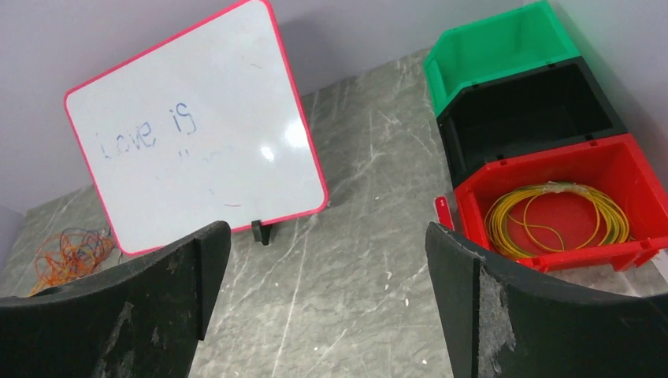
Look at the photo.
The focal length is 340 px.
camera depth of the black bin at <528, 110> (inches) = 18.7
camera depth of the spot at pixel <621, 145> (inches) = 13.6
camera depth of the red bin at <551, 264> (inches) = 12.5
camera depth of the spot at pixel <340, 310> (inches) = 17.3
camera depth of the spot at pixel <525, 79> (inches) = 16.8
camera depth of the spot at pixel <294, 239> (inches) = 20.4
